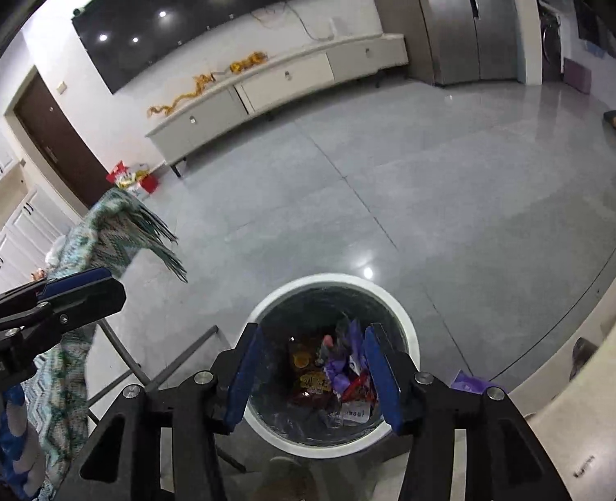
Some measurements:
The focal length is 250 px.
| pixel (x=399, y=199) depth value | 0.75 metres |
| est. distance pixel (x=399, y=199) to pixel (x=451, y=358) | 0.50 metres |
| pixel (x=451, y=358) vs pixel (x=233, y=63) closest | pixel (x=451, y=358) |
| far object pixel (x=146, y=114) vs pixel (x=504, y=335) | pixel (x=146, y=114) |
